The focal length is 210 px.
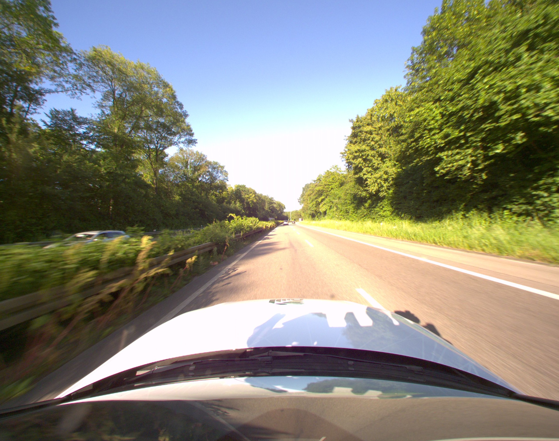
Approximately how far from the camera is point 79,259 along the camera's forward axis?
2872 mm

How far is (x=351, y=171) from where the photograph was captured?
26.5 m

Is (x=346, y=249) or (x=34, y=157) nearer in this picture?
(x=346, y=249)

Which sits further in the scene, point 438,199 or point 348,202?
point 348,202

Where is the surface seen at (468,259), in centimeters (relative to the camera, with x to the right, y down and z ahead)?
(675, 144, 764)

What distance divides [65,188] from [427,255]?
27408mm

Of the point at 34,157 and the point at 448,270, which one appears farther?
the point at 34,157

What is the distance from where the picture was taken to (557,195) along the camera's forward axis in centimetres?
897

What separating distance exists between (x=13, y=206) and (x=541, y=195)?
103 feet

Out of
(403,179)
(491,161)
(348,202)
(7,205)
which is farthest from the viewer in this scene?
(348,202)

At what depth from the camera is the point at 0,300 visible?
7.07 ft

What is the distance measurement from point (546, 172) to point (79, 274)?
16.7m

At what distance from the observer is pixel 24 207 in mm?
15369

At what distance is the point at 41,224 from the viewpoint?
16.4 metres

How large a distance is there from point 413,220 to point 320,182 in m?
44.2

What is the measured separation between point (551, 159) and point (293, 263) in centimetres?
1237

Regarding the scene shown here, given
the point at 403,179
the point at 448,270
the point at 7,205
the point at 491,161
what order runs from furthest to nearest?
the point at 403,179 > the point at 7,205 > the point at 491,161 > the point at 448,270

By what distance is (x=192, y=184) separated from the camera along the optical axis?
49.5m

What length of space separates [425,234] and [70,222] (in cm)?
2821

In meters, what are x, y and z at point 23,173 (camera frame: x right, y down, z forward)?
(-19.82, -3.48, 15.93)

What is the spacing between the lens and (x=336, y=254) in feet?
30.0

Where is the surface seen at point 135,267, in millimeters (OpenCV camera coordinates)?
(-2866, 923, 4041)

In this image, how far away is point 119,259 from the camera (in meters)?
3.59
